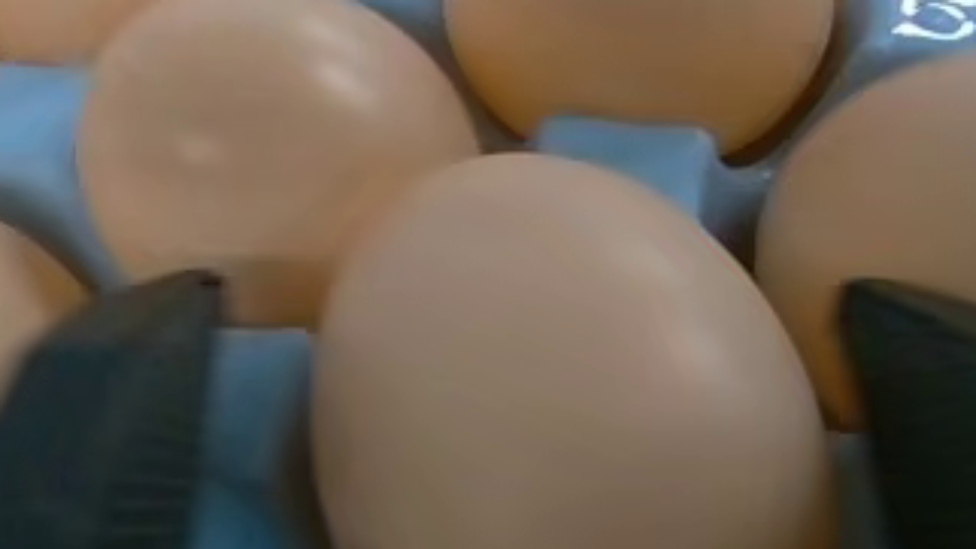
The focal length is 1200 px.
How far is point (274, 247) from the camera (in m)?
0.107
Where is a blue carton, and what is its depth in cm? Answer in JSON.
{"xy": [935, 19], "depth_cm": 13.3}
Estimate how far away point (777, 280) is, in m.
0.111
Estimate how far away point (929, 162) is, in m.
0.101
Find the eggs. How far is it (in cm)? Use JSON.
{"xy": [574, 453], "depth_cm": 8.2}
